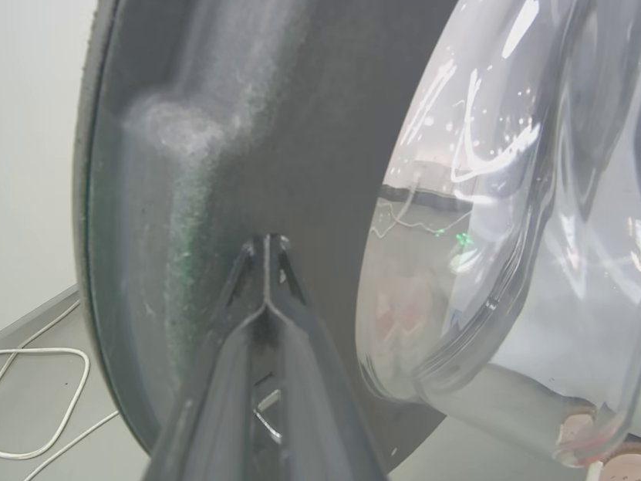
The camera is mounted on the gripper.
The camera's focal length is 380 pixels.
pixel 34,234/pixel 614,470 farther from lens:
pixel 34,234
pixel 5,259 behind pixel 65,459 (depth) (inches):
4
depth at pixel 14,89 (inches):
23
